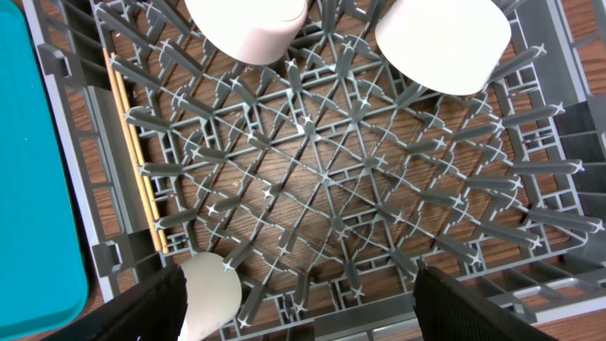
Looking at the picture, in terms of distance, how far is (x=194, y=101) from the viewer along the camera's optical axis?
0.301 m

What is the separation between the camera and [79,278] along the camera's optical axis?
374 mm

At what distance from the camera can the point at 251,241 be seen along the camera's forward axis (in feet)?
1.164

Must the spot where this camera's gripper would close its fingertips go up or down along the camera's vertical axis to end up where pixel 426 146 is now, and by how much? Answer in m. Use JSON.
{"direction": "up", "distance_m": 0.056}

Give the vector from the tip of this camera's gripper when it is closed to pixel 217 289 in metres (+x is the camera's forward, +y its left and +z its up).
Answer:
(0.190, 0.077, -0.077)

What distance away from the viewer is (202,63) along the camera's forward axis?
14.13 inches

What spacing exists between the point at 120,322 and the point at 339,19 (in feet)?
1.228

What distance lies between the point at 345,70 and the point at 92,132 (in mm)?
266

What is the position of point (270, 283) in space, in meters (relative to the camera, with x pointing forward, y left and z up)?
(0.357, 0.035, -0.133)

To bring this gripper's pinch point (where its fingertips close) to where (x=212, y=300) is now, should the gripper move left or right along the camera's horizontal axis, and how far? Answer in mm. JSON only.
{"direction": "left", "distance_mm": 78}

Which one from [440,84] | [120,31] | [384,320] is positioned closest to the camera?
[440,84]

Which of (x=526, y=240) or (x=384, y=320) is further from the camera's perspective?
(x=384, y=320)

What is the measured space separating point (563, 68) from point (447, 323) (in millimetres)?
343

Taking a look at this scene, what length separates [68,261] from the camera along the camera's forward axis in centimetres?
37.4

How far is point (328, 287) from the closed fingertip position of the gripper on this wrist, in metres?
0.280

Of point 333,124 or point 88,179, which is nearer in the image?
point 88,179

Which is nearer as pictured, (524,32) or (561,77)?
(561,77)

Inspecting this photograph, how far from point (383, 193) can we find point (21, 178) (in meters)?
0.443

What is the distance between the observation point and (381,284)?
35.3 cm

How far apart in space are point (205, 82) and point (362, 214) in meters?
0.240

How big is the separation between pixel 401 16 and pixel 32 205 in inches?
18.48

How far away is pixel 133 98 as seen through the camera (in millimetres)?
369

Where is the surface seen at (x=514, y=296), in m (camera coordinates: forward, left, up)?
(0.285, -0.201, -0.119)

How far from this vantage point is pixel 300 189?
36.0 centimetres

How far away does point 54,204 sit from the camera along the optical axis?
0.376 metres

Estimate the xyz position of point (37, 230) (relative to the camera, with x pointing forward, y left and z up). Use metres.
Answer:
(0.377, 0.326, -0.076)

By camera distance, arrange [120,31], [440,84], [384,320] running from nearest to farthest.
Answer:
[440,84]
[384,320]
[120,31]
